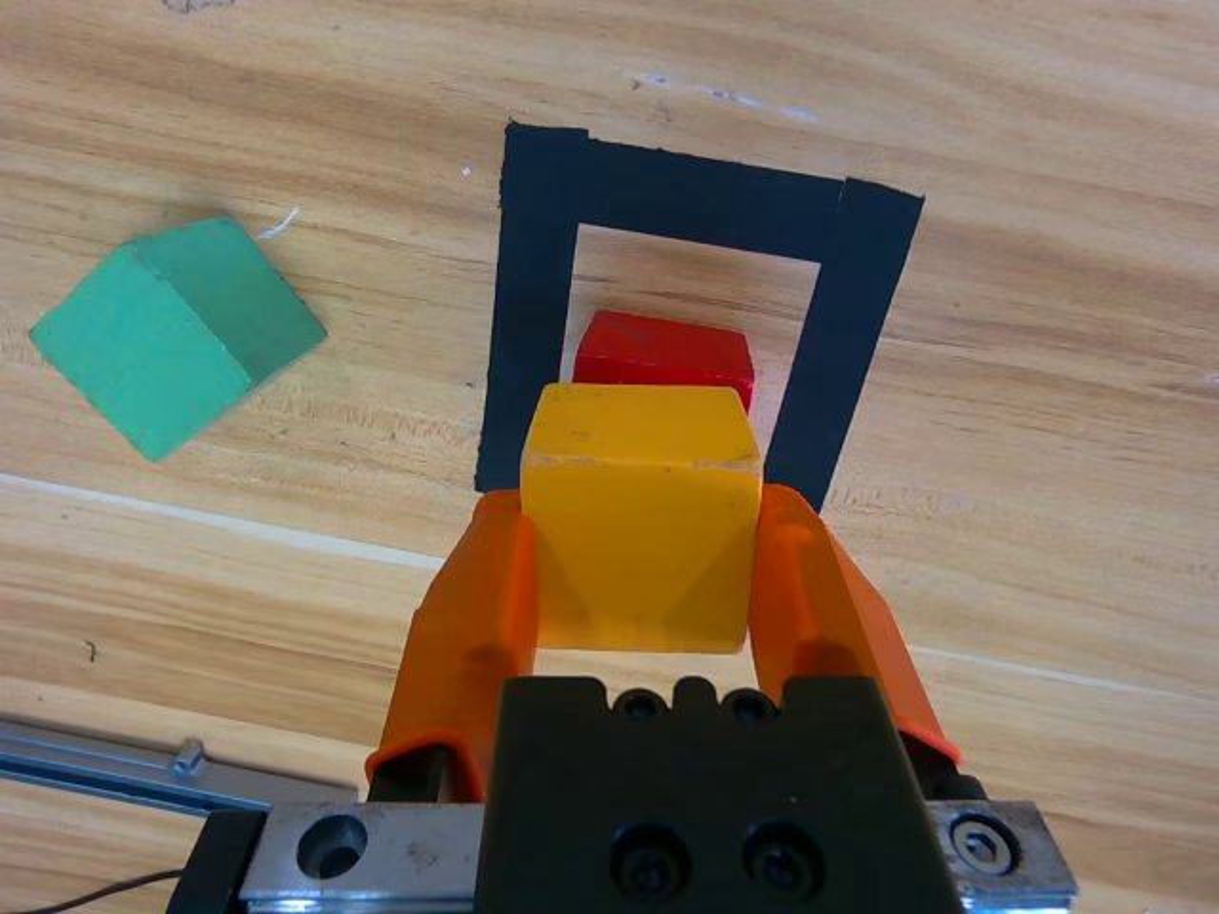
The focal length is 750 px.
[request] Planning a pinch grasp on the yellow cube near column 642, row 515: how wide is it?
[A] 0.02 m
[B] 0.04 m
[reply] [B] 0.04 m
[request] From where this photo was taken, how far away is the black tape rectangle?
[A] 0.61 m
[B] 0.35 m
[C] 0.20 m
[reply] [C] 0.20 m
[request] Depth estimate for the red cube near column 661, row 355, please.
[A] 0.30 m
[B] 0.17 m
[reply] [B] 0.17 m
